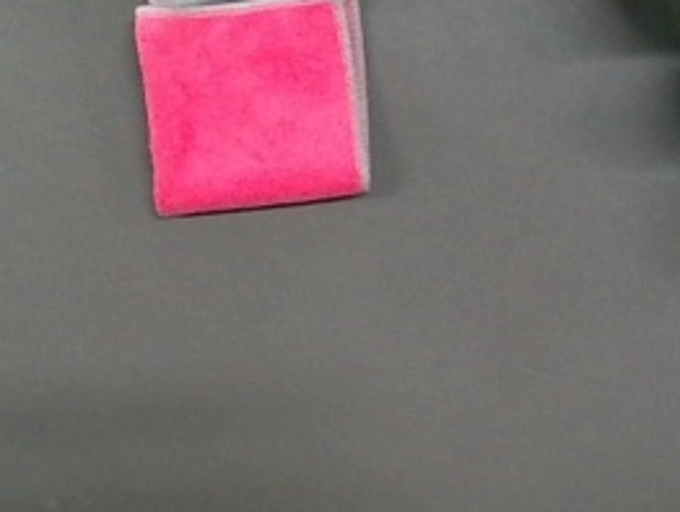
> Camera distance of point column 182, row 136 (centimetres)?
56.1 cm.
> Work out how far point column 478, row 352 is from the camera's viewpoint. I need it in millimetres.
593 mm.
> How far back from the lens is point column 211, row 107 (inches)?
22.0 in.
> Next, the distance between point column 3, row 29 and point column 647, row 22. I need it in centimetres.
36.3 cm.
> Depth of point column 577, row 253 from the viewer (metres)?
0.584 m.
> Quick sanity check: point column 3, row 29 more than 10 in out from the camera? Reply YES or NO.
YES.
